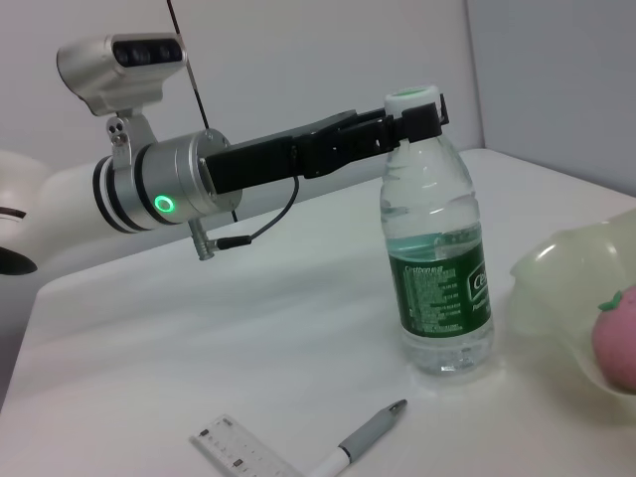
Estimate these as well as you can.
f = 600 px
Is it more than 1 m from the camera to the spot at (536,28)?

No.

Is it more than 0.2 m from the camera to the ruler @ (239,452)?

Yes.

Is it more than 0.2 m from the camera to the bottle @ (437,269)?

Yes.

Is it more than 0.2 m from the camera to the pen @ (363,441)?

Yes.

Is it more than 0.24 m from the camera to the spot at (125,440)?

Yes.

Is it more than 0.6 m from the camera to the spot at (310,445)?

No.

